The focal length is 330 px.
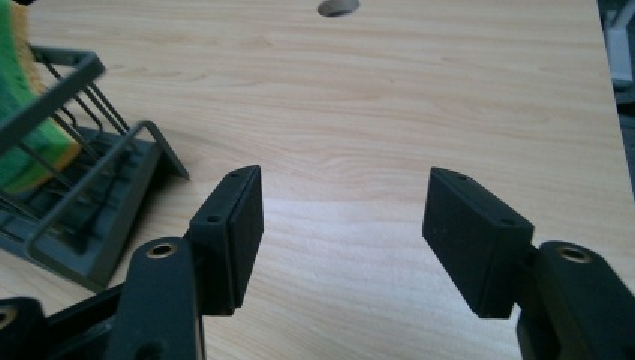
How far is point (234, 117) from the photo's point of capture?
0.919 ft

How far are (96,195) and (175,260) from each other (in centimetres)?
17.1

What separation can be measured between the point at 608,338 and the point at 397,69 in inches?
10.65

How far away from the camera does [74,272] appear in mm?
173

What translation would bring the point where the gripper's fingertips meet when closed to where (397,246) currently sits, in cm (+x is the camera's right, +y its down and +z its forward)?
(3.8, 3.2, 7.5)

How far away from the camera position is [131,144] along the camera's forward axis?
0.21m

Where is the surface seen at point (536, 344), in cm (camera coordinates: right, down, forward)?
(4.4, 3.3, 6.4)

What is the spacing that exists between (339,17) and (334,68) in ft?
0.32

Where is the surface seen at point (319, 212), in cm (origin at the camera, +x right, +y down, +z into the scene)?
(0.2, 2.1, 20.9)

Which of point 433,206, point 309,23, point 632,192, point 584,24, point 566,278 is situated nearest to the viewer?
point 566,278

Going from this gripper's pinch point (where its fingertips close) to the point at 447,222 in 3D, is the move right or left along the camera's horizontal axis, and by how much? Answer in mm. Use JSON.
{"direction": "right", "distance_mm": 28}

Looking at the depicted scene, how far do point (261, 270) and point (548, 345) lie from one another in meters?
0.15

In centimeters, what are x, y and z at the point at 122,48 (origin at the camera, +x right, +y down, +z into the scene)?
(-23.6, -15.9, 39.2)

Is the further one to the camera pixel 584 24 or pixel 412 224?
pixel 584 24

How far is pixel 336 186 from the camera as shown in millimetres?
219

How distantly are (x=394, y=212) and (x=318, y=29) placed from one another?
242mm

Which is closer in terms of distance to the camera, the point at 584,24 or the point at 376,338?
the point at 376,338

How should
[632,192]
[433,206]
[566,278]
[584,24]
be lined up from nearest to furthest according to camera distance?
[566,278], [433,206], [632,192], [584,24]

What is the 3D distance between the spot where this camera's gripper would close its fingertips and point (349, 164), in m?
0.12

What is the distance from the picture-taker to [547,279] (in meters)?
0.06

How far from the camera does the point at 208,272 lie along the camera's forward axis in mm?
74

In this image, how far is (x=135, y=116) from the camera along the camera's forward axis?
0.991 ft

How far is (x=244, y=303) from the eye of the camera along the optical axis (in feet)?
0.59

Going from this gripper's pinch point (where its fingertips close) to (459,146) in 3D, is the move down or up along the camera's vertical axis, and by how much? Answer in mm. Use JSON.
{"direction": "up", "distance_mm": 30}

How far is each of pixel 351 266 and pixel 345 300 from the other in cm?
2.0

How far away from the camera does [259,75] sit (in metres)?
0.31

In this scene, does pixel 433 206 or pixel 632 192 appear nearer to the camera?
pixel 433 206
